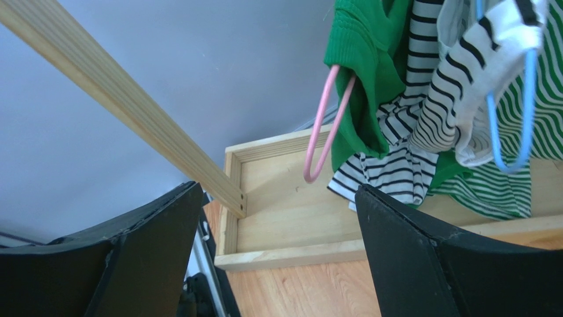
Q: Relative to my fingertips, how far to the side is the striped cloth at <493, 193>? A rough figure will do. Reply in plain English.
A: I need to move sideways to line up with the striped cloth at <493, 193>, and the move is 32cm to the right.
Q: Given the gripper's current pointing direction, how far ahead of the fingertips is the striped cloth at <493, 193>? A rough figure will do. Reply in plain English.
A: Along the tool axis, the striped cloth at <493, 193> sits beyond the tool tip by 14cm.
